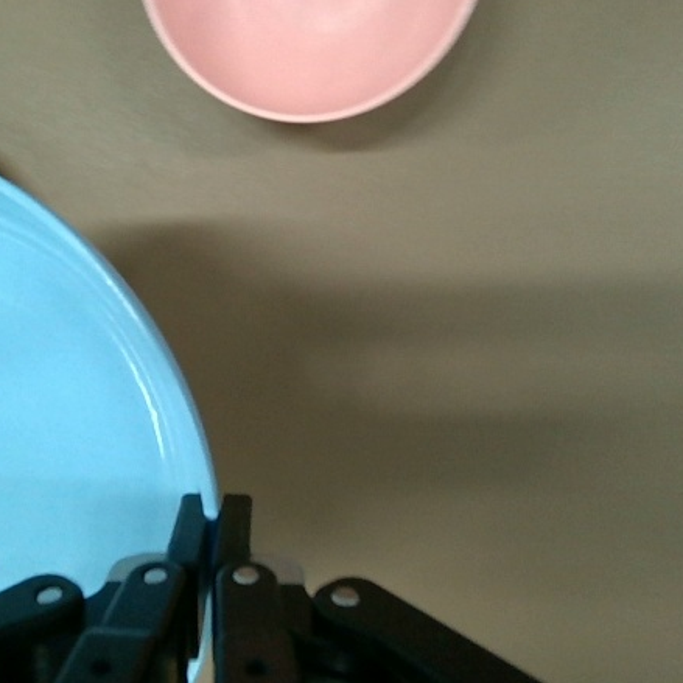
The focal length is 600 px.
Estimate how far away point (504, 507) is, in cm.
31.2
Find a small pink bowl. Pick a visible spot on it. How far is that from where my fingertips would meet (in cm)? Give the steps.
Where the fingertips would meet: at (219, 532), depth: about 16.4 cm
Small pink bowl: at (302, 30), depth: about 27.5 cm
Ahead = object depth - fingertip depth = 27.5 - 16.4 = 11.1 cm
Right of the fingertips: about 3.1 cm
Down from the fingertips: about -19.0 cm
Straight-line distance = sqrt(ahead^2 + right^2 + down^2) = sqrt(11.1^2 + 3.1^2 + (-19.0)^2) = 22.2 cm
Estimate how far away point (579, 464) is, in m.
0.303
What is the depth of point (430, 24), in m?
0.242
